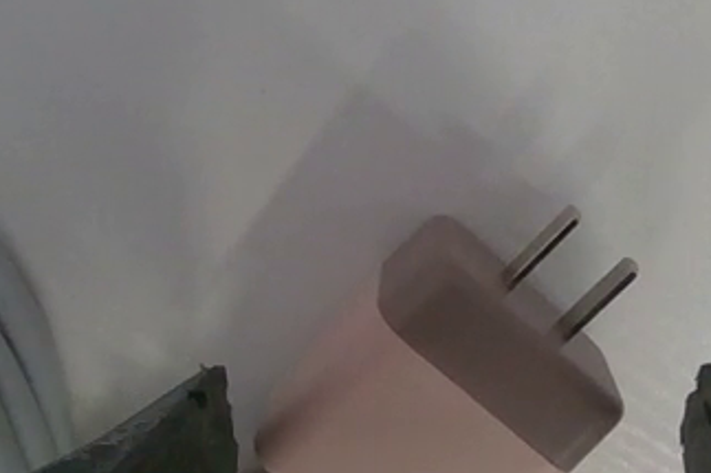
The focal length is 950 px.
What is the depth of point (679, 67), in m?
0.154
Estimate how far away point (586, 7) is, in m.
0.150
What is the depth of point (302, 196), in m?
0.157
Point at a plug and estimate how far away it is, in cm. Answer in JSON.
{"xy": [445, 399], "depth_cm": 14.2}
